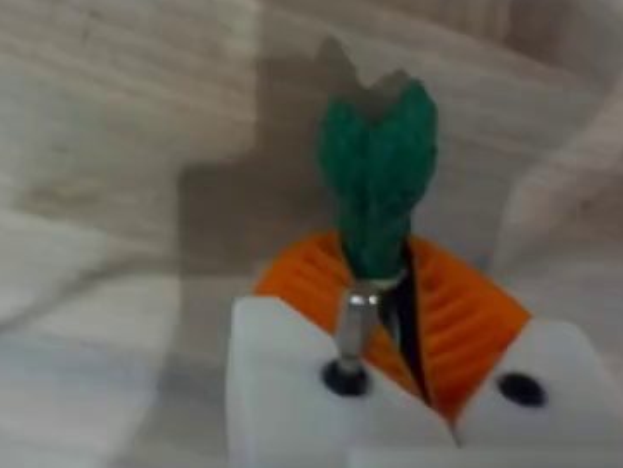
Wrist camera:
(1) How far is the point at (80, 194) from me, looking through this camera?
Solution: 183mm
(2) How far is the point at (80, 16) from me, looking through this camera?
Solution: 156mm
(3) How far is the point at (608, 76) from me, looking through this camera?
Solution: 199mm
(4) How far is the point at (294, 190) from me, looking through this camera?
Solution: 198mm
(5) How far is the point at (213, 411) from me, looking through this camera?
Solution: 245mm
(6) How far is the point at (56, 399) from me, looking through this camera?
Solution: 226mm
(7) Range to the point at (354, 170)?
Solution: 186mm
